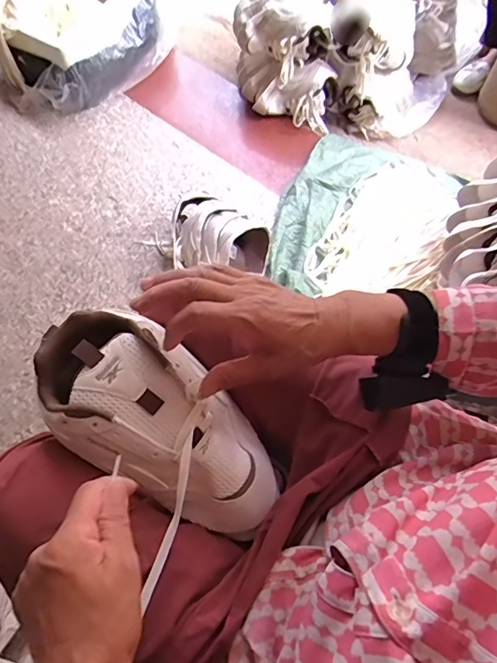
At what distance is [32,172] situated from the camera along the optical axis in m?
1.13

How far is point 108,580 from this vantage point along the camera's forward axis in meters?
0.26

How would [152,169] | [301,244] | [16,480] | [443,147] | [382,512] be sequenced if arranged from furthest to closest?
1. [443,147]
2. [152,169]
3. [301,244]
4. [16,480]
5. [382,512]

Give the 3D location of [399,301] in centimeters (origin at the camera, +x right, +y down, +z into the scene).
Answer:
(12.3, -2.4, 37.2)

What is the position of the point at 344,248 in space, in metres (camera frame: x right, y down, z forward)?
(0.208, -0.176, 0.996)

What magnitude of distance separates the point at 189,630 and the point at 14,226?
3.233 ft

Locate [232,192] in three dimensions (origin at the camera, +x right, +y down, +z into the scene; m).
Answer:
(-0.037, -0.332, 1.119)

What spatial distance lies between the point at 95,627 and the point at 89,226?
943 mm

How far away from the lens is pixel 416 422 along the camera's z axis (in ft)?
1.35

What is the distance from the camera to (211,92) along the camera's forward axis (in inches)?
49.24

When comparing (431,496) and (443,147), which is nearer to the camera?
(431,496)

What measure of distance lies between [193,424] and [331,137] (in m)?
1.02

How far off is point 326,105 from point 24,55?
763 millimetres

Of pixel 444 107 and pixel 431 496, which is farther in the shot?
pixel 444 107

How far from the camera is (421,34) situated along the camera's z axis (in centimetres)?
136.8

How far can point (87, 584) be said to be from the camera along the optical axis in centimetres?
25.9

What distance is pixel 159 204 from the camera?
1090 mm

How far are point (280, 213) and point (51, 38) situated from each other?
0.73 metres

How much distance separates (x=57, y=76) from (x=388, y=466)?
1184 millimetres

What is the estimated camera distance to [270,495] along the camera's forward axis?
0.41m

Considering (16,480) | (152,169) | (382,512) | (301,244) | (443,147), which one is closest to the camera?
(382,512)

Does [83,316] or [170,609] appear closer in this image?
[170,609]

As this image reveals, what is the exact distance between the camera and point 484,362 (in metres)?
0.36
